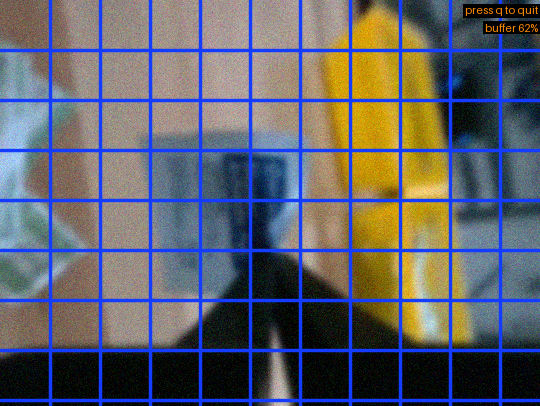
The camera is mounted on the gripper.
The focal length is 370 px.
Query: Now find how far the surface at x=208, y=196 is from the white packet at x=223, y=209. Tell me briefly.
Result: About 0.6 cm apart.
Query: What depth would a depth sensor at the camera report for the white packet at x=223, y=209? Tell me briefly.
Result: Its depth is about 10.6 cm.
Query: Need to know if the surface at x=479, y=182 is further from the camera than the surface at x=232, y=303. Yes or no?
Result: Yes
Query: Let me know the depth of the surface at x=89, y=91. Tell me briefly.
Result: The surface at x=89, y=91 sits about 16.8 cm away.
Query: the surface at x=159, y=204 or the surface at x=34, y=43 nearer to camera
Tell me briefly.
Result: The surface at x=159, y=204 sits closer.
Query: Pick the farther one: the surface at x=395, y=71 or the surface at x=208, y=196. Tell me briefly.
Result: The surface at x=395, y=71.
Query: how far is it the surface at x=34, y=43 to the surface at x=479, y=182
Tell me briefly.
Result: About 288.0 cm, straight-line.
